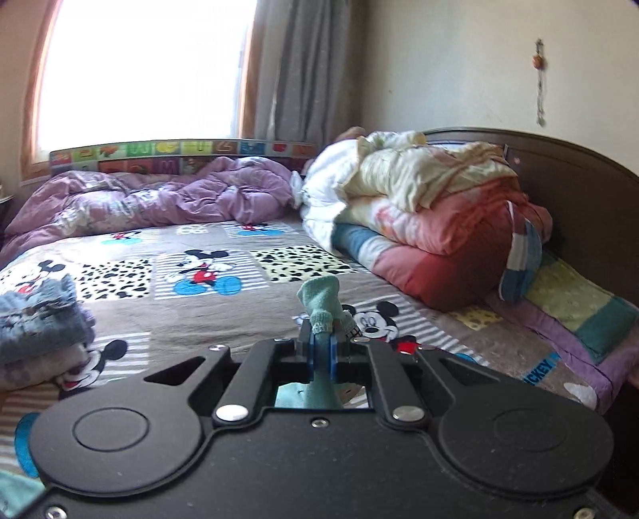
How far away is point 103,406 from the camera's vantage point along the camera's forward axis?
49 mm

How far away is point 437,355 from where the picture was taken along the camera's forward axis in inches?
3.43

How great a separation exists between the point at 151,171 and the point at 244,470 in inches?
71.17

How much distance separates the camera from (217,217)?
1.378m

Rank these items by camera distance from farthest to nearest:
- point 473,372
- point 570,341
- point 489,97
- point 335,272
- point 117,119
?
1. point 117,119
2. point 489,97
3. point 335,272
4. point 570,341
5. point 473,372

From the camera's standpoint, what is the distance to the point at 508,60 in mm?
916

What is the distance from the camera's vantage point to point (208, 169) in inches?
61.78

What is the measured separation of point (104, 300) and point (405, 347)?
72.3 cm

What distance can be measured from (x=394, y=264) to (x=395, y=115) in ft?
4.024

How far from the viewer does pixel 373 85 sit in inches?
68.66

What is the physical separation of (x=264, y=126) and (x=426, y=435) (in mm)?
1903

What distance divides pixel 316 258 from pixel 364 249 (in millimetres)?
167

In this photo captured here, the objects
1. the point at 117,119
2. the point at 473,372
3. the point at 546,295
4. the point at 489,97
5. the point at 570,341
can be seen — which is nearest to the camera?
the point at 473,372

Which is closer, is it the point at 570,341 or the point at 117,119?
the point at 570,341

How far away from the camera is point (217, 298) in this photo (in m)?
0.687

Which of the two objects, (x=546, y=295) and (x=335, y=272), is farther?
(x=335, y=272)

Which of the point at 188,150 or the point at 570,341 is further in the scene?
the point at 188,150

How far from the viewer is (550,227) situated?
71.4 centimetres

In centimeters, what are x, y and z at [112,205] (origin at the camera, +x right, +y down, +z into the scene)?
(-99.6, -24.6, 115.5)

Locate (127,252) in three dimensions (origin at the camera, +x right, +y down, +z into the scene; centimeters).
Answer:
(-69.8, -1.8, 91.4)

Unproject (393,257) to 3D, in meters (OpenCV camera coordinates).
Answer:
(0.203, 0.000, 0.828)

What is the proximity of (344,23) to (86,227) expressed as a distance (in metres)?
1.965

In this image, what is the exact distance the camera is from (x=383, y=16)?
150.3 centimetres
